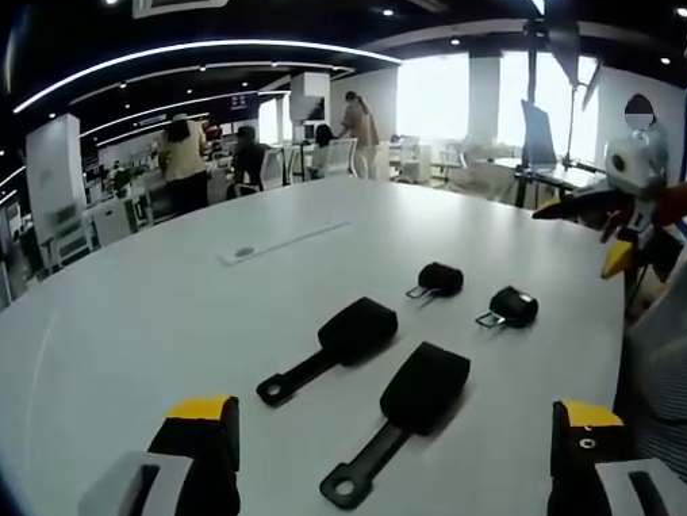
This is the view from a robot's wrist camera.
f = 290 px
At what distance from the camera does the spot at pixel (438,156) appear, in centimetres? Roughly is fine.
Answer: 401 centimetres
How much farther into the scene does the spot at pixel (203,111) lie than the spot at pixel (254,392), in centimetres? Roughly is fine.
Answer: 514 centimetres
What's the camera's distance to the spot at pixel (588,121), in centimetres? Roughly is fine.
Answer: 246 centimetres
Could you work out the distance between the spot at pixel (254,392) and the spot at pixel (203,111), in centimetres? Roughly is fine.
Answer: 696 centimetres
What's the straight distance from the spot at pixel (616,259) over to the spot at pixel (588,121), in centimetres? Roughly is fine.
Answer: 415 centimetres
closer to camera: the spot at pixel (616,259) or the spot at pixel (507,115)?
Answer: The spot at pixel (616,259)
